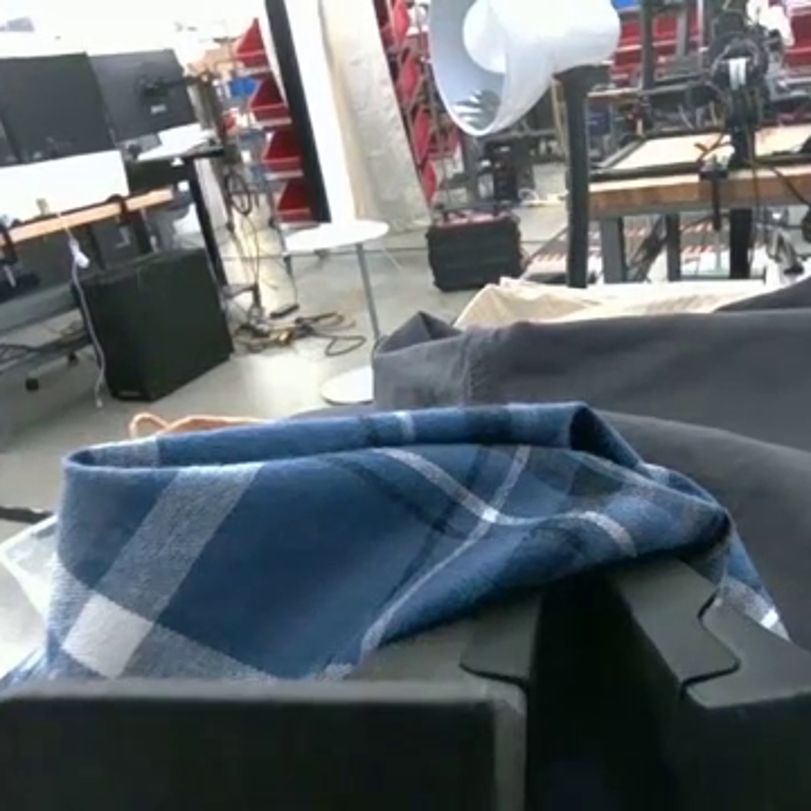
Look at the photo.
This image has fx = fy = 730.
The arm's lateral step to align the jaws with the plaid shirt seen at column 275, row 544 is 3.8 centimeters to the left.
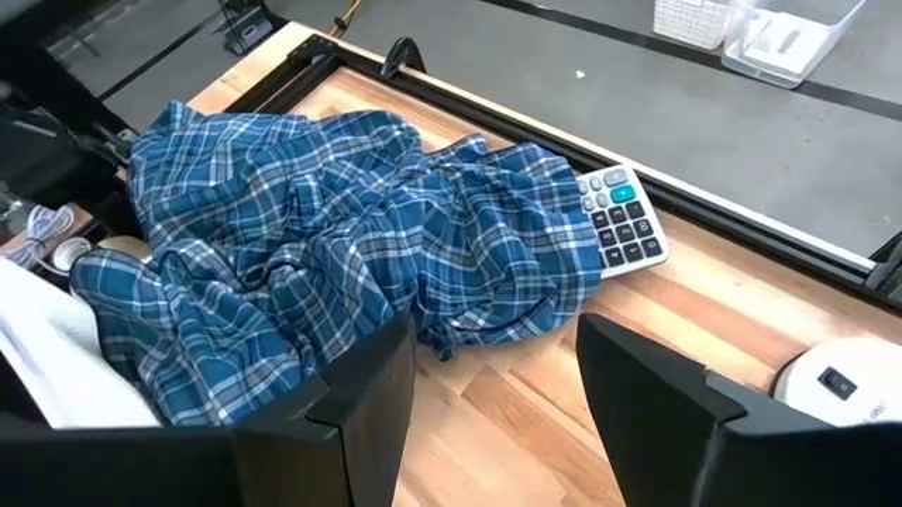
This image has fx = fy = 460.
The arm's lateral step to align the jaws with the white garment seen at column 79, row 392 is 25.7 centimeters to the left.
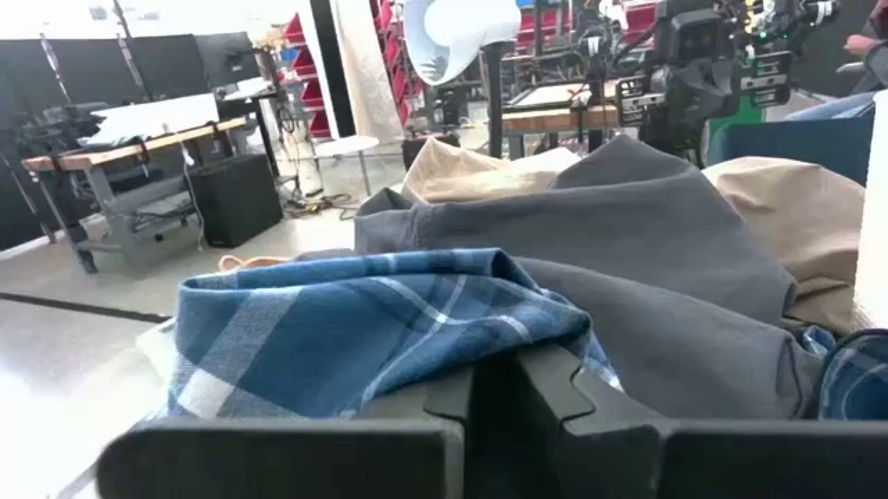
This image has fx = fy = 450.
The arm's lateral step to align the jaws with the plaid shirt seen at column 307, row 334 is 3.8 centimeters to the left.
